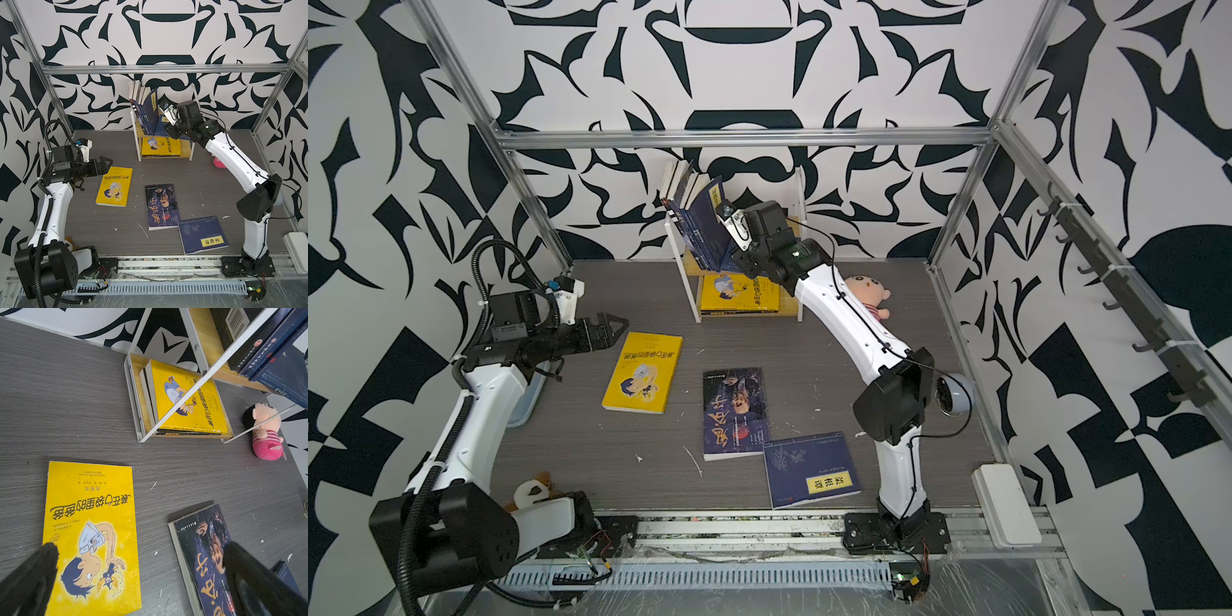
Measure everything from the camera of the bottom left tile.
The left-right offset of the dark book seen at (204, 555) with respect to the end effector is 13.0 centimetres to the right.
Projected onto the approach axis, the distance from the fingertips to the dark book seen at (204, 555) comes to 15.7 centimetres.
